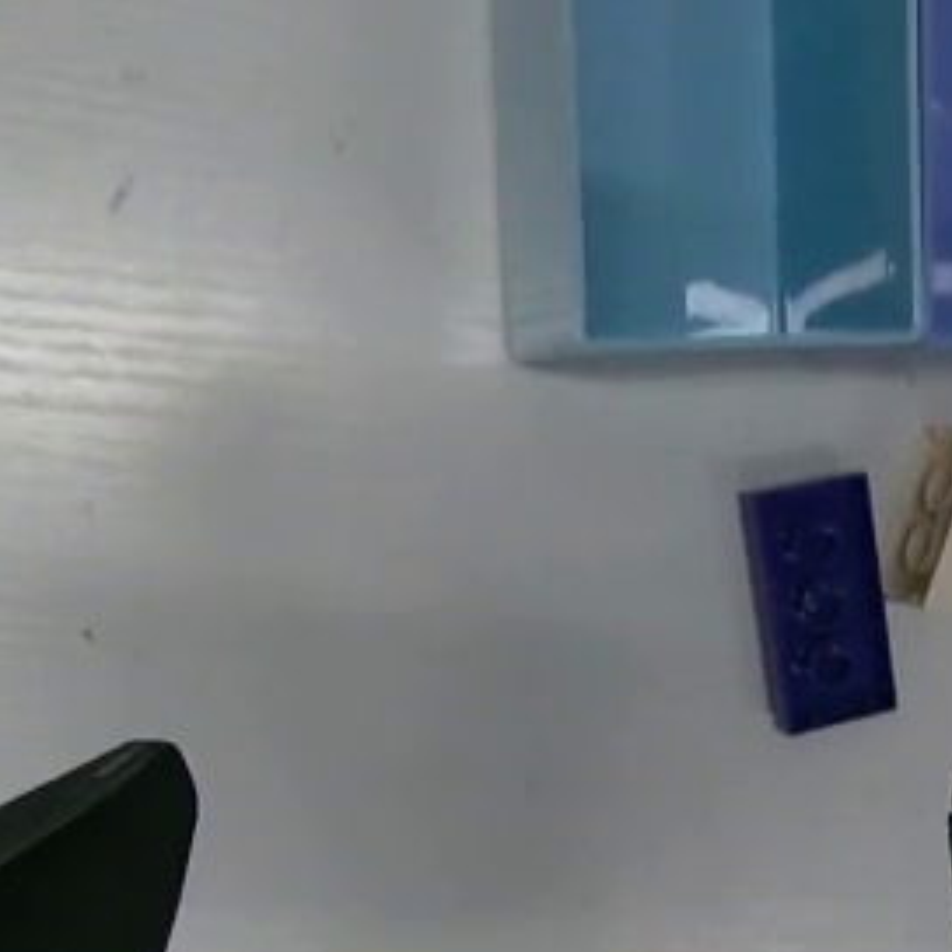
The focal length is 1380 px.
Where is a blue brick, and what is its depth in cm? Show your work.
Pixel: (813, 558)
Endpoints: (803, 485), (838, 721)
Span in the image = √((838 - 803)² + (721 - 485)²) = 239 px
Real span ≈ 6.2 cm
Depth = focal length · real span / span in the image = 1380 · 6.2 / 239 = 35.8 cm
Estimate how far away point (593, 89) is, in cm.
32.5
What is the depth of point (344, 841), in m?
0.337
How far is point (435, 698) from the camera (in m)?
0.338
